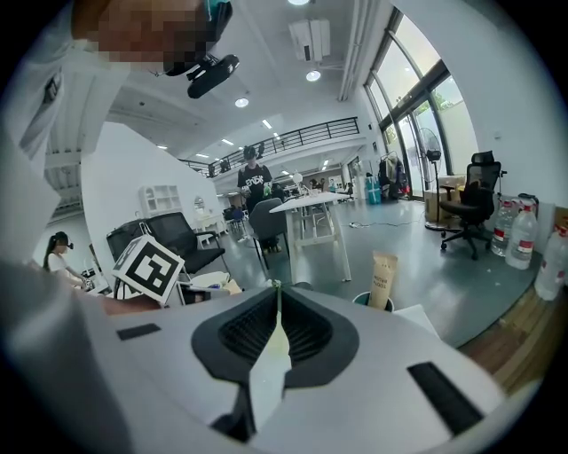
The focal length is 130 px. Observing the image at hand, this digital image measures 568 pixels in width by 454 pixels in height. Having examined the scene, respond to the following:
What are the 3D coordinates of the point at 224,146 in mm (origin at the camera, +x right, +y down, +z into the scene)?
(-3117, -4007, 6089)

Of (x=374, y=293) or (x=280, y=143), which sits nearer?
(x=374, y=293)

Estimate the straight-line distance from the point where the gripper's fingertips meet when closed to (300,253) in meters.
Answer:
1.770

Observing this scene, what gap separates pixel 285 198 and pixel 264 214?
171.2 centimetres

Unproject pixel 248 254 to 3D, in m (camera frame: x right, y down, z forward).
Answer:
(-0.586, 0.530, 2.171)

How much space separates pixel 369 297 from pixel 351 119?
21.574 feet

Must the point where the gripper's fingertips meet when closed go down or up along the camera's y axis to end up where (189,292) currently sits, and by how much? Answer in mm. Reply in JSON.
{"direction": "down", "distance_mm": 49}

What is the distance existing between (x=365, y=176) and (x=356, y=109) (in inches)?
112.36

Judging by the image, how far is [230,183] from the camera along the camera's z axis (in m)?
6.314

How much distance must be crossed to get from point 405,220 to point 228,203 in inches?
277.48

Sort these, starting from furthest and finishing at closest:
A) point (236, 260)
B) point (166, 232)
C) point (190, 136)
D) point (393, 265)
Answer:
1. point (190, 136)
2. point (236, 260)
3. point (166, 232)
4. point (393, 265)

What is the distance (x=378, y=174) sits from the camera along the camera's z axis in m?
3.663

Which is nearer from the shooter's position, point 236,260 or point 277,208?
point 277,208

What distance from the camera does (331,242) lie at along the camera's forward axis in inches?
75.85

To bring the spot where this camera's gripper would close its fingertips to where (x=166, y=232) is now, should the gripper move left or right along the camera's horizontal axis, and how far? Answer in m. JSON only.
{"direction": "left", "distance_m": 1.210}

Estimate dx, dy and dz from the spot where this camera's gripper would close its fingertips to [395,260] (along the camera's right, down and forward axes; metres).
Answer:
(0.203, 0.012, 0.084)

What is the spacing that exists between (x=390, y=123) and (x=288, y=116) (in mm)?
3986

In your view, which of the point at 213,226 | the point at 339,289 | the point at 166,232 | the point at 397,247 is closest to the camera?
the point at 339,289

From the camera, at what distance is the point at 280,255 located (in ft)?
6.115

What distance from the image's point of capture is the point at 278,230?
1507 millimetres

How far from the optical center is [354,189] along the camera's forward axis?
18.958ft

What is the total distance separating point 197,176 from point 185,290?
16.703ft

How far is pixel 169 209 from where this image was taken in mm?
2687

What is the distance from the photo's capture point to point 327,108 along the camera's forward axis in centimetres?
445.3

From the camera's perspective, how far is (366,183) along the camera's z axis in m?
3.724

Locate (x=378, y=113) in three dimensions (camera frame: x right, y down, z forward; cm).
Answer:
(318.1, -368.7, 316.7)
